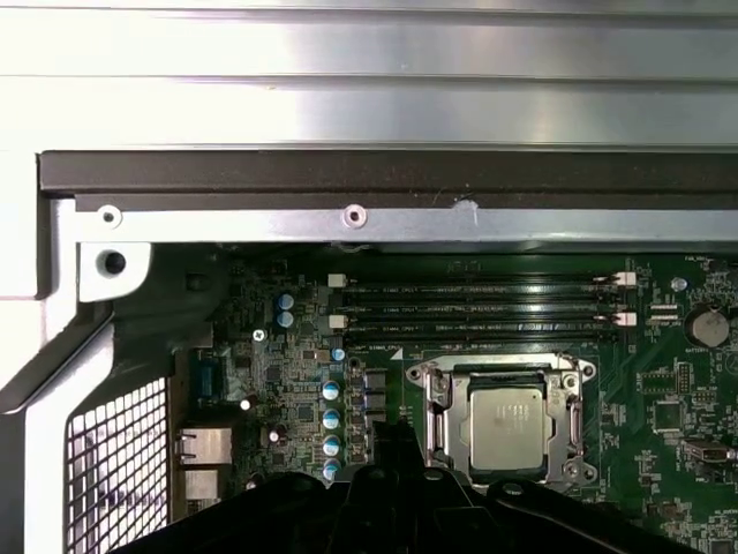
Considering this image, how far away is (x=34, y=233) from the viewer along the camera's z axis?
0.296 feet

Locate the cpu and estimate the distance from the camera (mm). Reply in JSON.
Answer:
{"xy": [507, 431], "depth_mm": 237}

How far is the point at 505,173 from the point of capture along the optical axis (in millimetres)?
94

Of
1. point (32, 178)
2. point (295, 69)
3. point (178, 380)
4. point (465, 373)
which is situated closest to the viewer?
point (32, 178)

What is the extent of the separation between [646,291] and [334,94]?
206 millimetres

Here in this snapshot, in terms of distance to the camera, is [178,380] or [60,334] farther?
[178,380]

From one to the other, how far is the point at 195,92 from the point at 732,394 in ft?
1.131

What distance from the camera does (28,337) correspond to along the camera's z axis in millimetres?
93

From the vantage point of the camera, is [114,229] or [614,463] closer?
[114,229]

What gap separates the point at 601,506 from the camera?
24.3 centimetres

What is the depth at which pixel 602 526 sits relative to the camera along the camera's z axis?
3.59 inches

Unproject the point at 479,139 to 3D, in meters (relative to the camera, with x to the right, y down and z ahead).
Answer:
(0.065, -0.085, 0.263)

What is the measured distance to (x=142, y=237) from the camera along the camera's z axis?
0.303 ft

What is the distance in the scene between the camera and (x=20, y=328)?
0.093 m

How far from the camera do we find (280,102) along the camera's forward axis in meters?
0.260

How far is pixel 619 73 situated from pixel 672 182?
0.217m

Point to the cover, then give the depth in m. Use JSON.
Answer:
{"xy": [507, 372], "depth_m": 0.242}

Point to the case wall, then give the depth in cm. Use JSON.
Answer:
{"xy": [347, 173], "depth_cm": 9.2}

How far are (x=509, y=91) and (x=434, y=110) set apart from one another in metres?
0.046

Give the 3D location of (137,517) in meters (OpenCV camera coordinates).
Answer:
(-0.087, 0.088, 0.172)
